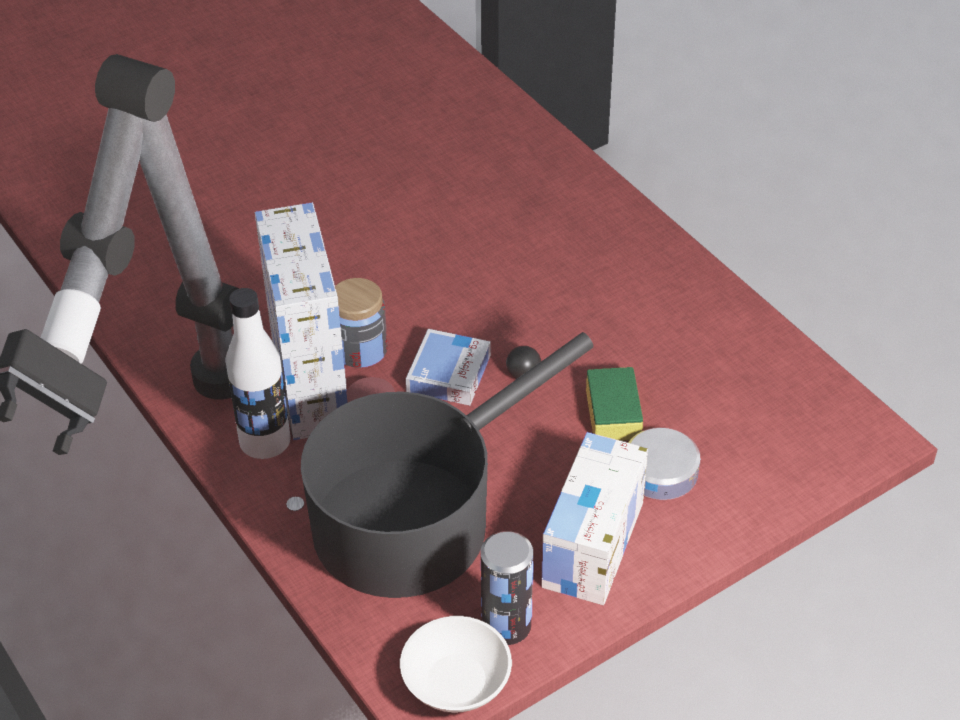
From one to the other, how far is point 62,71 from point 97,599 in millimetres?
886

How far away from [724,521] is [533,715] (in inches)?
34.37

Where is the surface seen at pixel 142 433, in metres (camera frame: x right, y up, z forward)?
(-0.609, -0.133, 3.098)

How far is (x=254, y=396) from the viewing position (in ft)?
6.271

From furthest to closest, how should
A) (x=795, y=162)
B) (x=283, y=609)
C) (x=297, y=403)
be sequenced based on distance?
(x=795, y=162)
(x=283, y=609)
(x=297, y=403)

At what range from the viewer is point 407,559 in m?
1.800

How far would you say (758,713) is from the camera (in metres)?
2.682

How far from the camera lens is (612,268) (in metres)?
2.206

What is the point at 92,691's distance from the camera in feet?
8.928

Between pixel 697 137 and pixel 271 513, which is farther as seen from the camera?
pixel 697 137

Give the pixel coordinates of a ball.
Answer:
(521, 360)

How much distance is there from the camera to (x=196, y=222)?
1.851 metres

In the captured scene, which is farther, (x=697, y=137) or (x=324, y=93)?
(x=697, y=137)

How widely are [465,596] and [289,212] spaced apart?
480 millimetres

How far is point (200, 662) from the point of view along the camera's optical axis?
9.046ft

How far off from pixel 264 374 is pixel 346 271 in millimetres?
347

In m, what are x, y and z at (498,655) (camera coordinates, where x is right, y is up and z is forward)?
(0.019, -0.306, 1.775)

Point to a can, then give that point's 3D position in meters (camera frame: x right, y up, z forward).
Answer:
[507, 585], at (0.028, -0.227, 1.725)

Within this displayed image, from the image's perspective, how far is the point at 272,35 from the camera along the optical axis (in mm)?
2564
